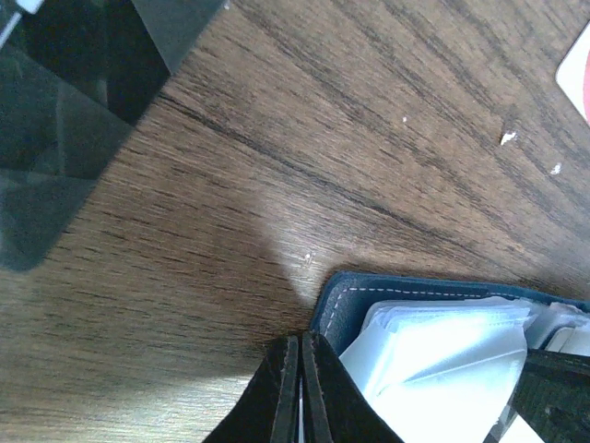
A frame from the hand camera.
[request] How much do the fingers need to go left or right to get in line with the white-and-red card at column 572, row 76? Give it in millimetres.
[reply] Around 72 millimetres right.
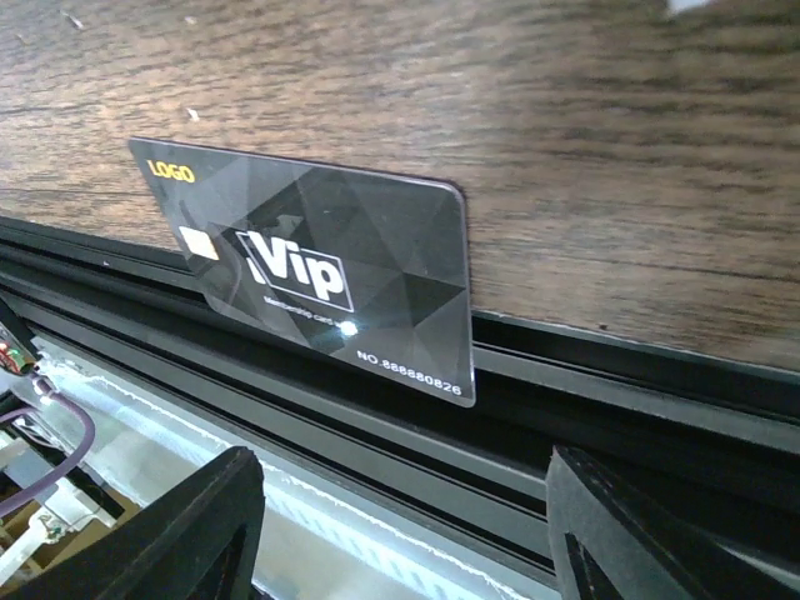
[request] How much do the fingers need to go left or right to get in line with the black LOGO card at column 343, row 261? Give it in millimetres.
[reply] Around 13 millimetres left.
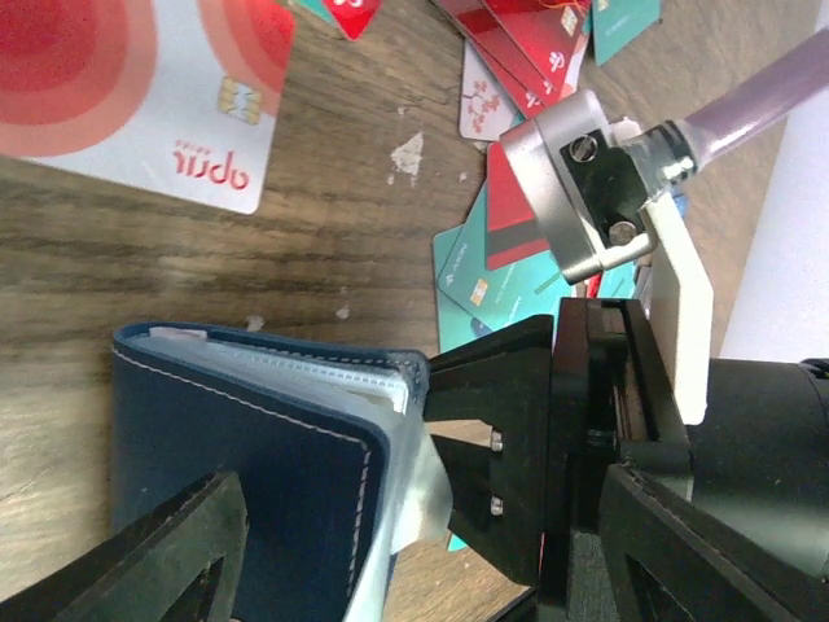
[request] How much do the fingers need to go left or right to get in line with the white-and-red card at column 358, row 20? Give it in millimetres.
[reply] Around 19 millimetres left.
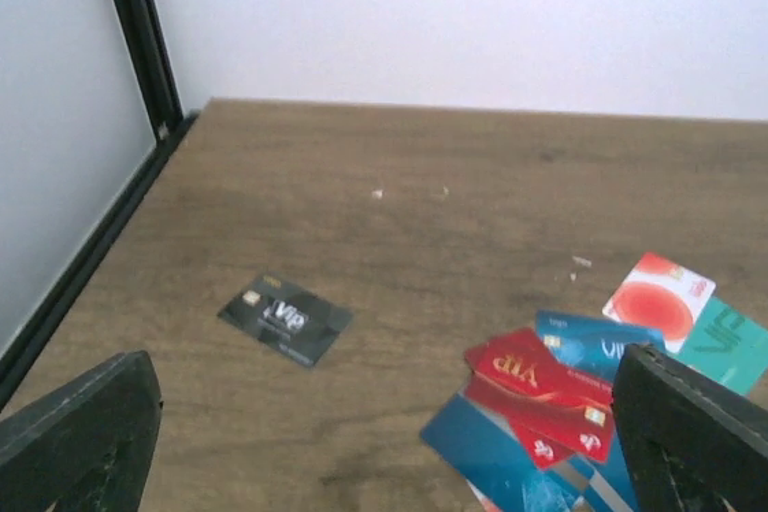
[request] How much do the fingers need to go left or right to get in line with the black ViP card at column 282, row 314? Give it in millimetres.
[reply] Around 73 millimetres left.
